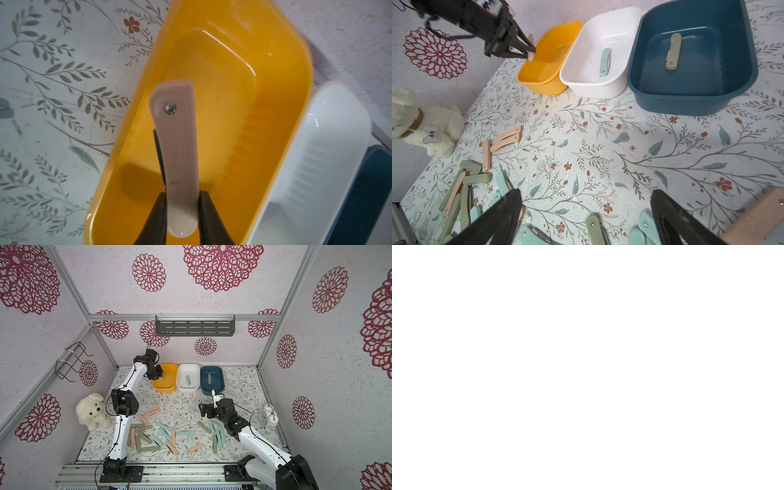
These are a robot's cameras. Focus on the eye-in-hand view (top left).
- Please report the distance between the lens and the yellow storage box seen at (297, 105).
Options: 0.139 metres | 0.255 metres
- 0.139 metres
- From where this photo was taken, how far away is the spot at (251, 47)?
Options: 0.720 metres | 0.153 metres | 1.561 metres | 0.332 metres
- 0.153 metres
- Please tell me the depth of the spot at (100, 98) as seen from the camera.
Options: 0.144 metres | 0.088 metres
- 0.144 metres
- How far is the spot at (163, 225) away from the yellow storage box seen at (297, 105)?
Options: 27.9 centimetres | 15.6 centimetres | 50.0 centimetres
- 15.6 centimetres
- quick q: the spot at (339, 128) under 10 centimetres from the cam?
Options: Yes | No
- No
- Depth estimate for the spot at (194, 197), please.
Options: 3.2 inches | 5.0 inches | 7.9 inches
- 3.2 inches
